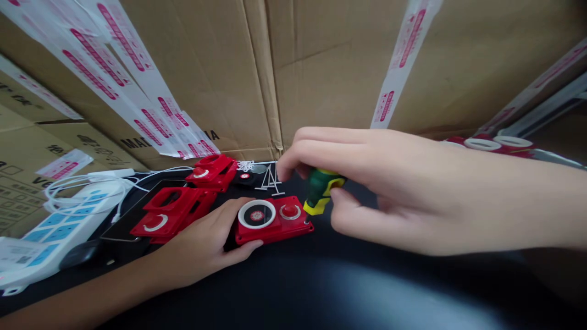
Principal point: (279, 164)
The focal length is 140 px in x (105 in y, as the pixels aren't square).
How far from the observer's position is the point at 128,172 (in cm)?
40.4

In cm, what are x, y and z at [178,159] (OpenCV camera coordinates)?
(-28.1, -1.8, 39.8)

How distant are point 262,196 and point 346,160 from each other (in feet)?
0.924

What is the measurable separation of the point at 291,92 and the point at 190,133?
0.845 feet

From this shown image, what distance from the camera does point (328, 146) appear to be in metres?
0.083

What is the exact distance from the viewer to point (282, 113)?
32.3 cm

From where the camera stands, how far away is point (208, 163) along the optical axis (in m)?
0.343

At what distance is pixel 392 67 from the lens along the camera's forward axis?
262 mm

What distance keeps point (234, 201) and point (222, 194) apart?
0.136 m

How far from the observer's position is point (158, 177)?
398mm

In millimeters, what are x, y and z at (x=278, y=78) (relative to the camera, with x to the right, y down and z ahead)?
(-1, -213, 269)

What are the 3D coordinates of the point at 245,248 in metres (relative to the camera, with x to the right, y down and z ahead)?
(-0.046, 0.149, 0.191)

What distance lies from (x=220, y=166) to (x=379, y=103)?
405 mm

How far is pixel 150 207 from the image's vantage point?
0.245 meters

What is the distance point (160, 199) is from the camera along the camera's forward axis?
26.4 centimetres

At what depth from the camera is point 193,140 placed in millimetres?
353
